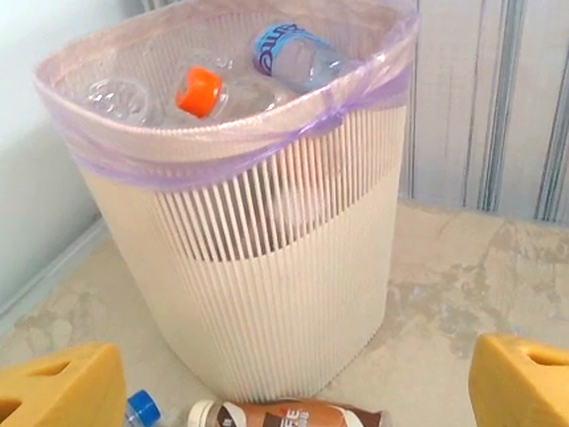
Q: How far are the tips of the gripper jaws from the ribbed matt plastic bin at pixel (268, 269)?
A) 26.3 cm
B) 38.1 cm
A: A
